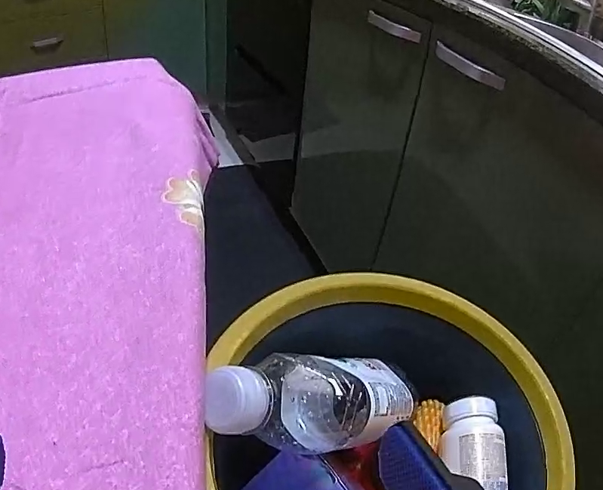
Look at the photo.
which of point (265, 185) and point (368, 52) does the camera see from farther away Point (265, 185)
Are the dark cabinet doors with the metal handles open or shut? Shut
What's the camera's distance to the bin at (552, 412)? About 25cm
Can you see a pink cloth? Yes, on the left
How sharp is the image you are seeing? Slightly soft and grainy
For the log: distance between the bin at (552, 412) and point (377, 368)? About 12cm
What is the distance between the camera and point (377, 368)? About 29cm
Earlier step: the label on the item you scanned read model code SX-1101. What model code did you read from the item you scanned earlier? The model code was SX-1101.
